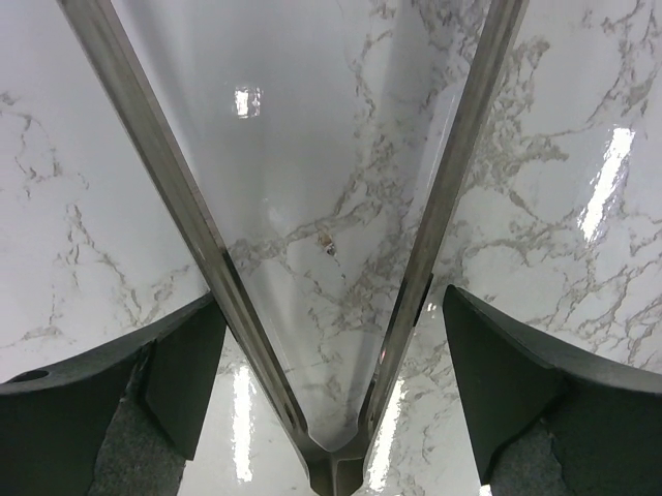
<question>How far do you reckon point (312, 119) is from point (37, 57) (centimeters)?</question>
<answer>8.3 cm.</answer>
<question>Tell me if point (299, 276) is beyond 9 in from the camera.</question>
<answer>No.</answer>
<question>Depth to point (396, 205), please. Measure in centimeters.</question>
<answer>13.7 cm.</answer>
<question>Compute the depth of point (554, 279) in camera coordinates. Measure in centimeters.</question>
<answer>14.8 cm.</answer>
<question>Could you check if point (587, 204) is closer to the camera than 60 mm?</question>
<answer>No.</answer>
